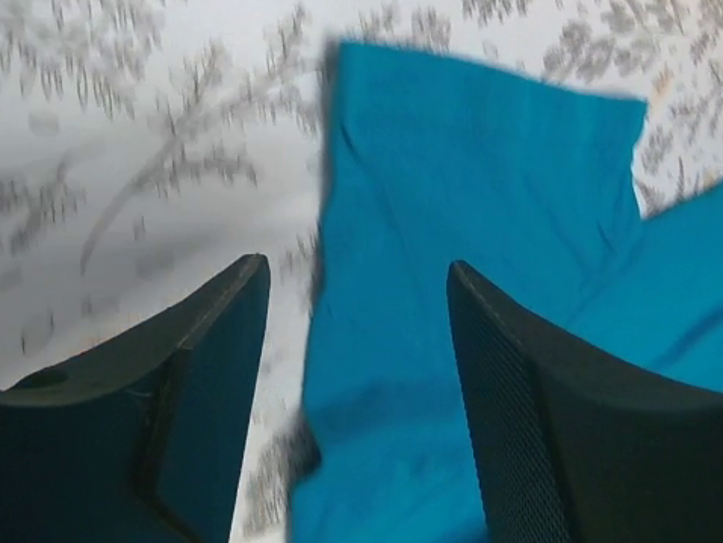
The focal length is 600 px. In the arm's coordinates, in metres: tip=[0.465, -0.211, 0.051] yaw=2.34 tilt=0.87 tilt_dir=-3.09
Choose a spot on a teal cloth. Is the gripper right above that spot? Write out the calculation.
Teal cloth: pixel (463, 161)
Spot straight below the gripper: (284, 234)
Error right in the image ≈ 0.070 m
Error up in the image ≈ 0.015 m
Image right, in the arm's axes = (cos(yaw), sin(yaw)) = (cos(2.34), sin(2.34)) = (-0.696, 0.718)
Image up, in the arm's axes = (-sin(yaw), cos(yaw)) = (-0.718, -0.696)
Move = error right × image right + error up × image up = 0.070 × (-0.696, 0.718) + 0.015 × (-0.718, -0.696) = (-0.059, 0.040) m
Target = tip + move = (0.465, -0.211) + (-0.059, 0.040) = (0.406, -0.171) m
Length of the move = √((-0.059)² + 0.040²) = 0.071 m
Lined up (within 0.02 m)? 0.071 ≥ 0.02, so no
